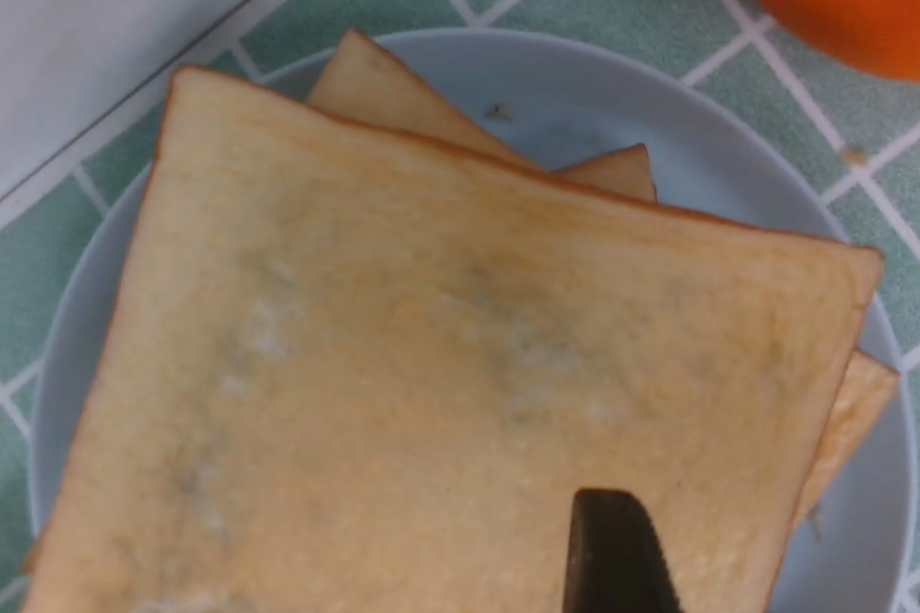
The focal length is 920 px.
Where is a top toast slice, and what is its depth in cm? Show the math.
Location: (423, 359)
Edge pixels: (97, 375), (779, 559)
Size in the image = √((779 - 97)² + (559 - 375)²) = 706 px
Real size ≈ 12.6 cm
Distance = focal length · real size / size in the image = 920 · 12.6 / 706 = 16.4 cm
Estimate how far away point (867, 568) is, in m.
0.20
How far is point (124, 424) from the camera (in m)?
0.17
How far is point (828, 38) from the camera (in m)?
0.19
